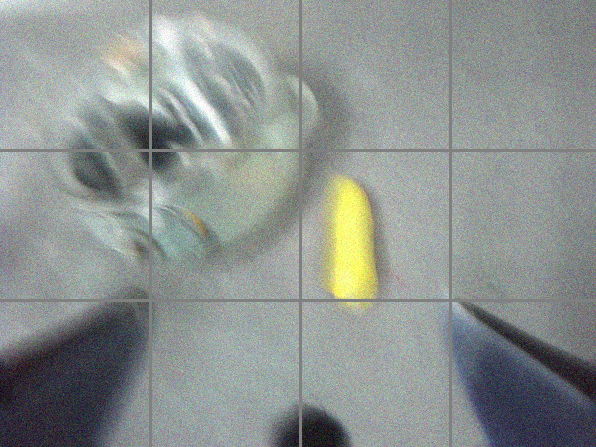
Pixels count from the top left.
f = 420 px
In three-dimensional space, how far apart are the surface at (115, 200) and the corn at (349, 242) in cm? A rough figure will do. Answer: Roughly 21cm.
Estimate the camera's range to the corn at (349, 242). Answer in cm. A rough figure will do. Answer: Roughly 40cm.
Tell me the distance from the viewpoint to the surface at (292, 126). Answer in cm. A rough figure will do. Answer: Roughly 37cm.
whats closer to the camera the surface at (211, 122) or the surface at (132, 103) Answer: The surface at (132, 103).
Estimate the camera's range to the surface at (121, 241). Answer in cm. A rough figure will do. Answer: Roughly 38cm.
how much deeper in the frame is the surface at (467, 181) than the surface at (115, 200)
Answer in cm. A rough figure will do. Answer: Roughly 9cm.
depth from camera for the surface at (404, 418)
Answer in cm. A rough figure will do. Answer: Roughly 34cm.
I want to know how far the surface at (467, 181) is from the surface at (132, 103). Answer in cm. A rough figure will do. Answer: Roughly 34cm.
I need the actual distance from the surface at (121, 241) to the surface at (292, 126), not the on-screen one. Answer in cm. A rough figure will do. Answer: Roughly 19cm.
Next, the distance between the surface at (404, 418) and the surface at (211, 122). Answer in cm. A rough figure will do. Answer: Roughly 38cm.
